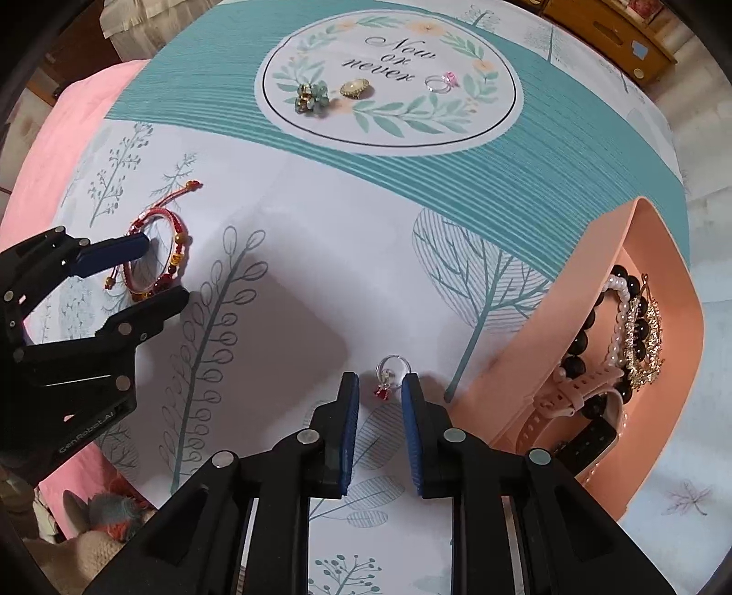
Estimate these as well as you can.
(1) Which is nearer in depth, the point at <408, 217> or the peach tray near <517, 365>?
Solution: the peach tray near <517, 365>
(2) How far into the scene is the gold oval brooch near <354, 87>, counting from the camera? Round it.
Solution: 5 inches
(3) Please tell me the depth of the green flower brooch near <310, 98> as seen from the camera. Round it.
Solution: 5 inches
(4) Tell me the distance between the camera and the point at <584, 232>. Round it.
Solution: 5 inches
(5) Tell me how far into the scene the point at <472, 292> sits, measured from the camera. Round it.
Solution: 5 inches
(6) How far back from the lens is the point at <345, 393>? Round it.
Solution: 4 inches
